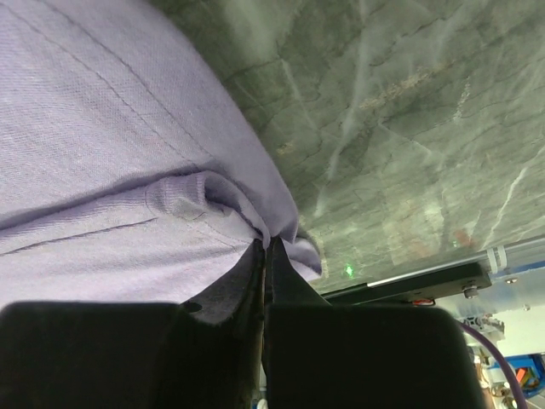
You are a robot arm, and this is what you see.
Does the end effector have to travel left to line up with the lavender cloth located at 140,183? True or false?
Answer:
True.
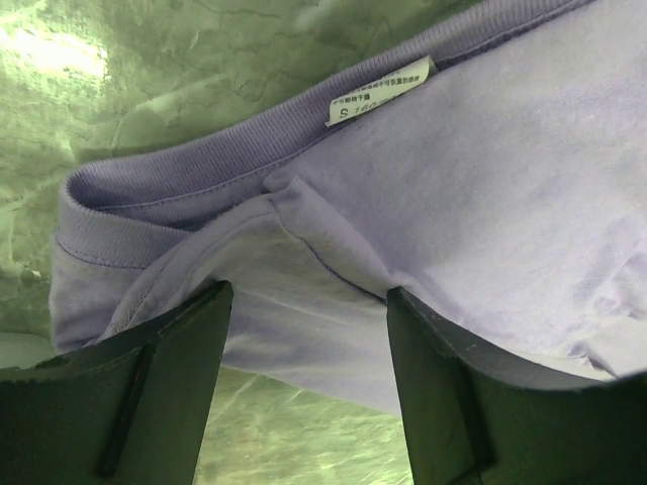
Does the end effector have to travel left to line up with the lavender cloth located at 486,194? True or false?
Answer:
False.
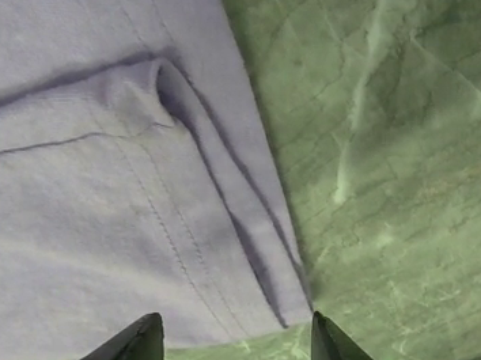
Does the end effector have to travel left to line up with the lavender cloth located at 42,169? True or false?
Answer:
True.
